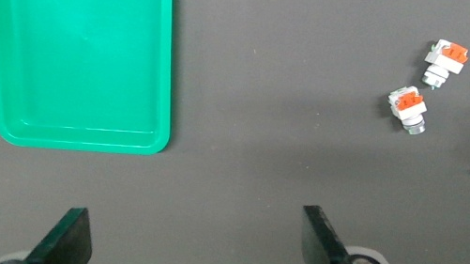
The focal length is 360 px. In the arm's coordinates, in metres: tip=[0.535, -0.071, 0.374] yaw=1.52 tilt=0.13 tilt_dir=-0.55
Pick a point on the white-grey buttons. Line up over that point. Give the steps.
White-grey buttons: at (407, 106)
Going straight down, the gripper lands at: (229, 83)
Error right in the picture ≈ 0.247 m
Error up in the picture ≈ -0.032 m
Picture right, in the arm's axes = (cos(yaw), sin(yaw)) = (cos(1.52), sin(1.52)) = (0.051, 0.999)
Picture up, in the arm's axes = (-sin(yaw), cos(yaw)) = (-0.999, 0.051)
Move = error right * picture right + error up * picture up = 0.247 * (0.051, 0.999) + (-0.032) * (-0.999, 0.051) = (0.045, 0.245) m
New position = tip + move = (0.535, -0.071) + (0.045, 0.245) = (0.580, 0.174) m
Length of the move = sqrt(0.045^2 + 0.245^2) = 0.249 m
Already lined up (within 0.02 m)? 0.249 >= 0.02, so no
